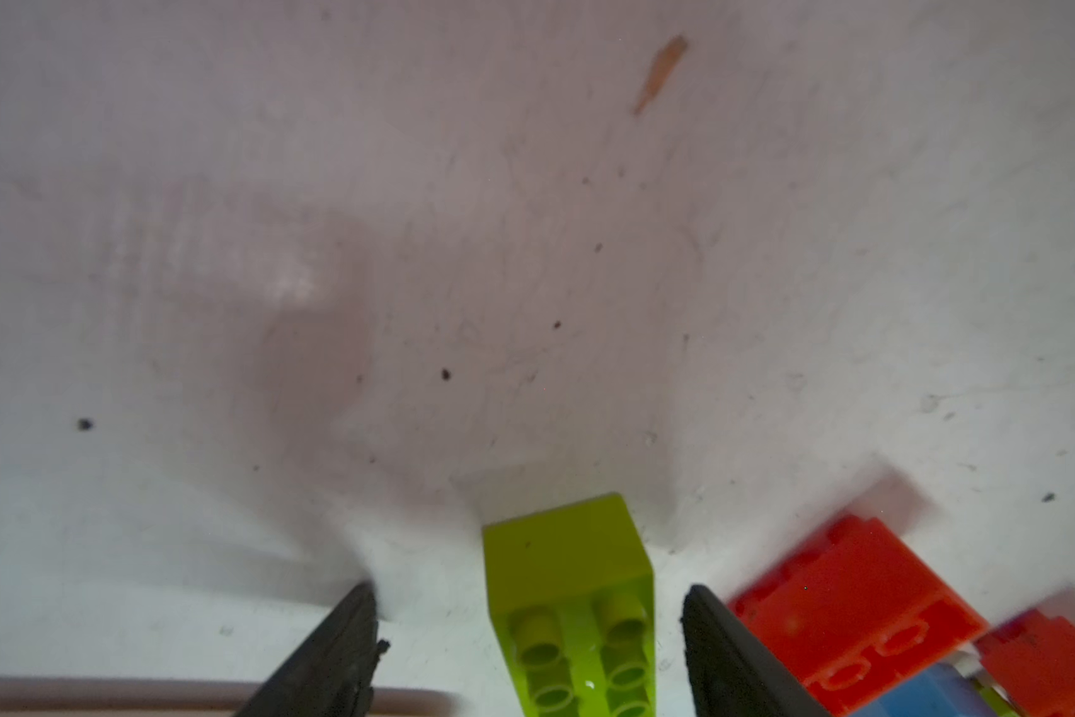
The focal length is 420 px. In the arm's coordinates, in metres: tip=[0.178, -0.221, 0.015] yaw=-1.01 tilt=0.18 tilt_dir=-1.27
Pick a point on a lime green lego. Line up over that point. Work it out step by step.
Lime green lego: at (568, 590)
Going straight down, the gripper lands at: (525, 616)
Offset right in the image ≈ 0.006 m
Offset up in the image ≈ 0.020 m
Image right, in the arm's axes = (cos(yaw), sin(yaw)) = (cos(-1.01), sin(-1.01)) = (0.532, -0.847)
Image up, in the arm's axes = (-sin(yaw), cos(yaw)) = (0.847, 0.532)
Move = offset right × image right + offset up × image up = 0.006 × (0.532, -0.847) + 0.020 × (0.847, 0.532) = (0.020, 0.006) m
Goal = tip + move = (0.178, -0.221) + (0.020, 0.006) = (0.198, -0.215) m
Length of the move = √(0.020² + 0.006²) = 0.021 m
Lined up before moving (within 0.02 m)? 0.021 ≥ 0.02, so no
